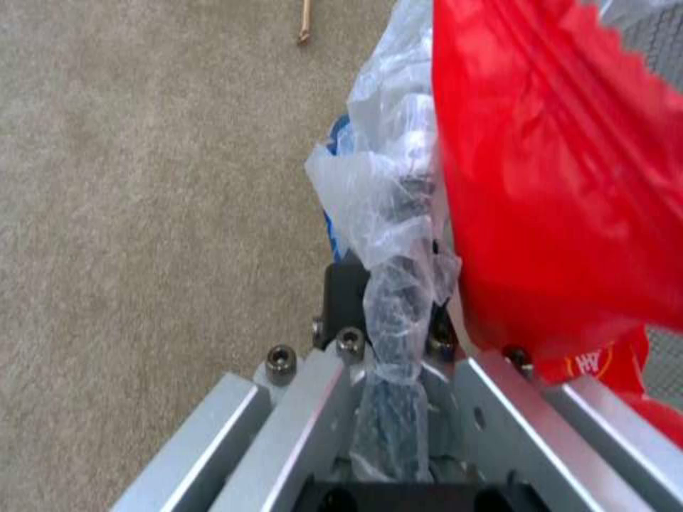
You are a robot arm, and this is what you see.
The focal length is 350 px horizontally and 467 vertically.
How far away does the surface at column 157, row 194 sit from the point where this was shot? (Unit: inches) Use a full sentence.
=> From the viewpoint of this photo, the surface at column 157, row 194 is 17.6 in away.
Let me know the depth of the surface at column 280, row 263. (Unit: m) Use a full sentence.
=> The z-distance from the camera to the surface at column 280, row 263 is 0.443 m.
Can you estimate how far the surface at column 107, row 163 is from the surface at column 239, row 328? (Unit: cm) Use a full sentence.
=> Measured point to point, the surface at column 239, row 328 and the surface at column 107, row 163 are 24.5 cm apart.
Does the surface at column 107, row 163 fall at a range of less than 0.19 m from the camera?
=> nope
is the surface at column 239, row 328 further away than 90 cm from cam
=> nope
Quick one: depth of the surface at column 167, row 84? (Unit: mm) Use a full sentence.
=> From the viewpoint of this photo, the surface at column 167, row 84 is 503 mm away.
